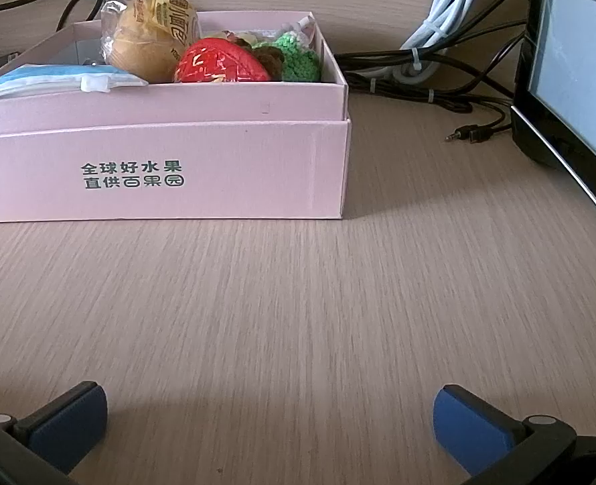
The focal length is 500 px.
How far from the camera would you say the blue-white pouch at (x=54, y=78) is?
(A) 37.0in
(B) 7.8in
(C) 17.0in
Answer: B
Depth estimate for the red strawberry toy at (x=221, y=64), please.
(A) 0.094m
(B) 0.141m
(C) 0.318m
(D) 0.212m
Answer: D
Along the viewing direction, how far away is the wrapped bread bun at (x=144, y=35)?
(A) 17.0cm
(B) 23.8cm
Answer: B
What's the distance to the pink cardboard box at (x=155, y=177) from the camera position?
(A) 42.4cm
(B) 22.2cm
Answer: B
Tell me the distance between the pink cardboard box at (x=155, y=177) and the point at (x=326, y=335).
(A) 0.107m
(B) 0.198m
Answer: A
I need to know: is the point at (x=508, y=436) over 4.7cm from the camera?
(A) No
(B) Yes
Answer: B
